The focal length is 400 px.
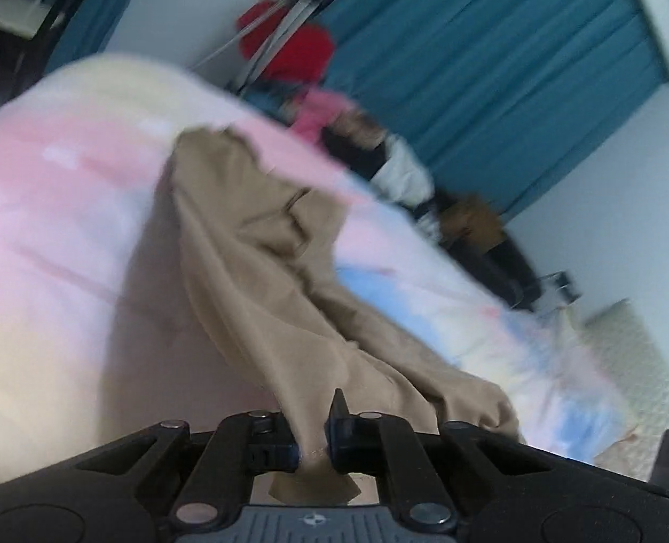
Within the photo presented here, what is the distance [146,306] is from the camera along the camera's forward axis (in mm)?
334

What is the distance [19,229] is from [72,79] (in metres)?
0.359

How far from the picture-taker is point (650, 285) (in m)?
1.471

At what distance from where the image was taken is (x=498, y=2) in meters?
1.526

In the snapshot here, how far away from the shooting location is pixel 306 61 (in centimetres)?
139.9

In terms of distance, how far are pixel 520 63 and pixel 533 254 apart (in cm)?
111.3

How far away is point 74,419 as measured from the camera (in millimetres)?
225

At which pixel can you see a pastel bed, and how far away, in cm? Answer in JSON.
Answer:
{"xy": [17, 229], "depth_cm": 27.1}

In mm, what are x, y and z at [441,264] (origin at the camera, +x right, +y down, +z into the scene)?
(288, -22, 1050)

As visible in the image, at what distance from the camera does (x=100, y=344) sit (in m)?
0.279

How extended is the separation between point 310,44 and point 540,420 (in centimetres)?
148.9

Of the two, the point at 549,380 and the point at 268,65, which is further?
the point at 268,65

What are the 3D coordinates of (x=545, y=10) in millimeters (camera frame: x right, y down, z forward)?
(1116, -1391, 1533)

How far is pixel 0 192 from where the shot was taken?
10.80 inches

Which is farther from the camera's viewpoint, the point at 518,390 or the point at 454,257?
the point at 454,257

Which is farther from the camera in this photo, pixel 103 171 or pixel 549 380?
pixel 549 380

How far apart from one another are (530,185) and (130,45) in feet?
7.889

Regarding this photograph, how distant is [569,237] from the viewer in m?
2.003
